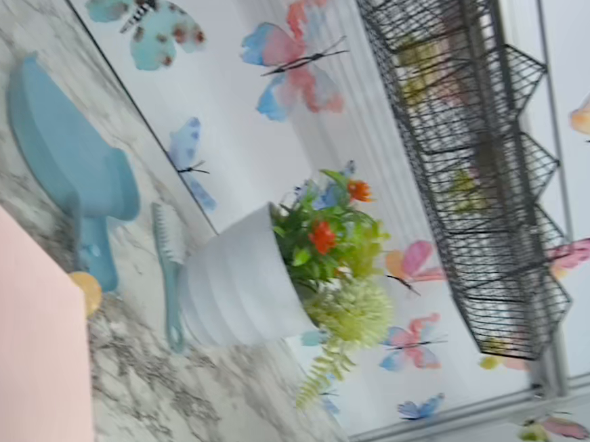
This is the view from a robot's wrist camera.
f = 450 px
Input: How do the point at (581, 89) and the point at (76, 161) compare, which is closer to the camera?
A: the point at (76, 161) B: the point at (581, 89)
Output: A
Input: Report the depth value at the point at (232, 432).
A: 23.1 cm B: 7.4 cm C: 40.7 cm D: 13.1 cm
Output: C
Input: the point at (523, 99) vs the point at (85, 322), which is further away
A: the point at (85, 322) B: the point at (523, 99)
Output: B
Input: When you look at this picture and think about how far things are from the camera, which would you say is nearer, the point at (158, 433) or the point at (21, 430)?
A: the point at (158, 433) B: the point at (21, 430)
Output: B
